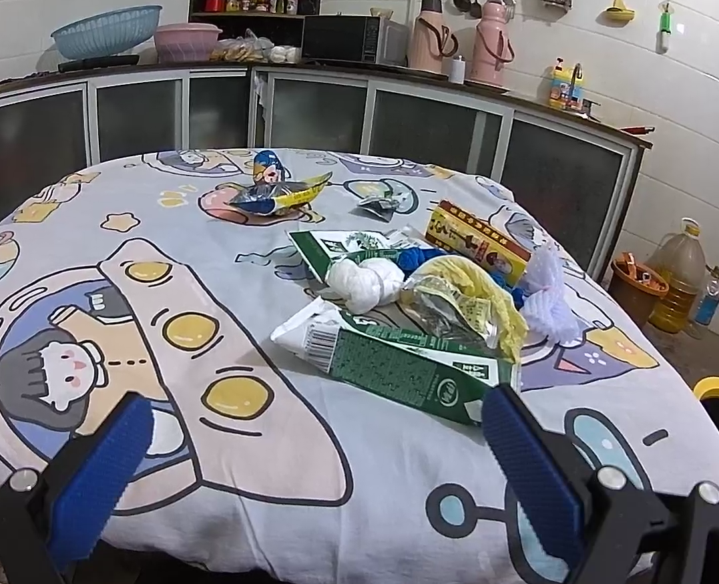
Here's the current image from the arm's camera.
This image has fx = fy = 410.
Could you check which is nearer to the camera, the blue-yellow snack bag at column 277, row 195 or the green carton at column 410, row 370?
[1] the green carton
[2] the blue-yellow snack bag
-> 1
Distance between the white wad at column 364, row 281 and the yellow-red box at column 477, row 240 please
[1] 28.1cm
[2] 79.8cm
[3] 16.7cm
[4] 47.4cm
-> 3
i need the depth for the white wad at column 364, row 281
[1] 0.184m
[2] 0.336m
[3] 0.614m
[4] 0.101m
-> 2
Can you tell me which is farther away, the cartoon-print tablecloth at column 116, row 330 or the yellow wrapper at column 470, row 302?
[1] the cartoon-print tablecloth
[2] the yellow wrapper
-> 2
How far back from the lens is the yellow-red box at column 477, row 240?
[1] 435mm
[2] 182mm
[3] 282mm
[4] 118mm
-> 1
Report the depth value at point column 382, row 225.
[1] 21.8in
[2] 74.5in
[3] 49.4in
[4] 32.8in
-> 1
